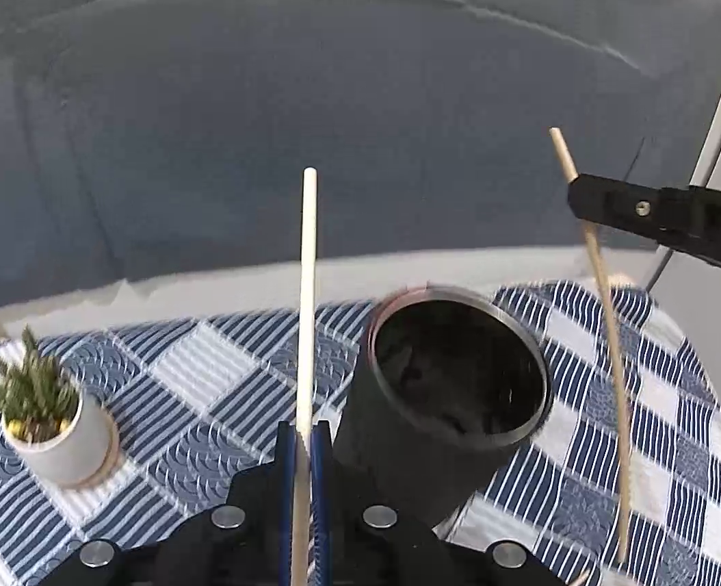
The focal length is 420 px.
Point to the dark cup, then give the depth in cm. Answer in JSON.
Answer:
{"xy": [444, 391], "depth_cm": 26.4}

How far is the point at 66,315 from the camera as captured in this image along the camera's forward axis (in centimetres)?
41.4

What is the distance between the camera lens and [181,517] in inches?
10.14

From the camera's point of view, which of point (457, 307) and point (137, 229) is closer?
point (457, 307)

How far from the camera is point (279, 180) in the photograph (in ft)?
1.320

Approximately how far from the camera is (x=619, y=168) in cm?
53.1

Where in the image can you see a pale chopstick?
(306,322)

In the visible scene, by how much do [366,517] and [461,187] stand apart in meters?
0.453

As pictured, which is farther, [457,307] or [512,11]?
[512,11]

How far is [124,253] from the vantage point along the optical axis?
396mm

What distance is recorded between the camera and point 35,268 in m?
0.360

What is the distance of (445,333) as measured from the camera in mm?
250

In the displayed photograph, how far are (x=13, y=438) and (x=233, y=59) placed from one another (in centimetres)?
34.2

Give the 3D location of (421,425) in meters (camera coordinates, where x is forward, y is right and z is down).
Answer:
(0.174, 0.027, 0.056)

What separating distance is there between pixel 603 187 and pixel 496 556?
0.457 feet

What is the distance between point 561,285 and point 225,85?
48.3cm

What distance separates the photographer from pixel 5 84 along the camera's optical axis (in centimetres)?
23.2

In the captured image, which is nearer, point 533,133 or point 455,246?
point 533,133

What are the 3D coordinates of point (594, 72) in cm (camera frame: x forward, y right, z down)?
(40.9, 29.6, -27.3)
